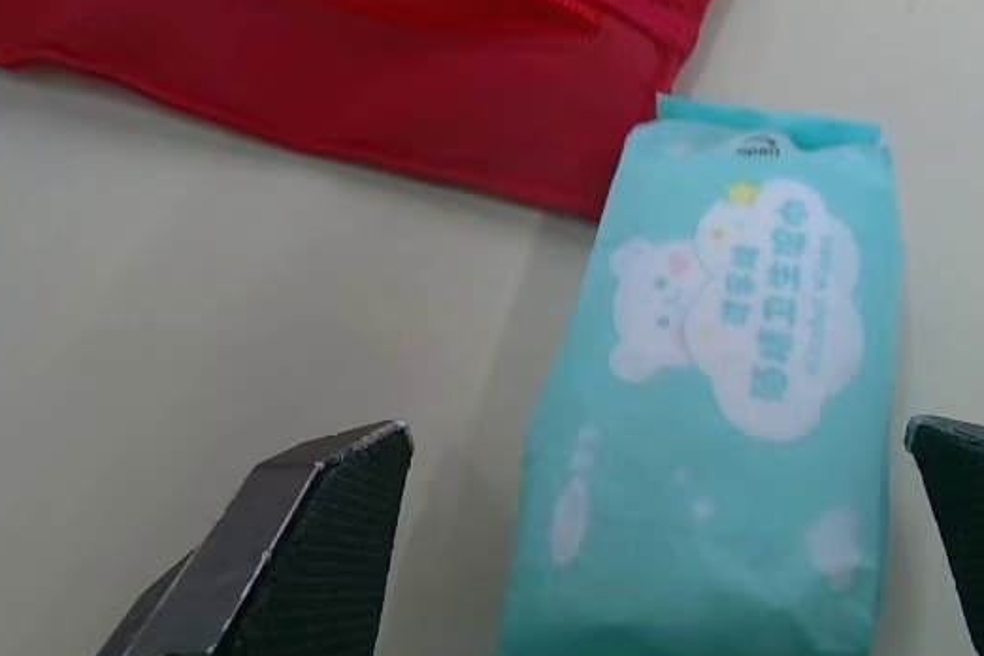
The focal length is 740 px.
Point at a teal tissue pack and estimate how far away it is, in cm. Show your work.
Location: (730, 443)
Edge pixels: (531, 419), (888, 467)
Span in the image = √((888 - 531)² + (467 - 419)²) = 360 px
Real span ≈ 4.8 cm
Depth = focal length × real span / span in the image = 740 × 4.8 / 360 = 9.9 cm
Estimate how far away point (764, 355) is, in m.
0.101
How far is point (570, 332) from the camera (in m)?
0.106
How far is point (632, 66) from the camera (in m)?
0.150
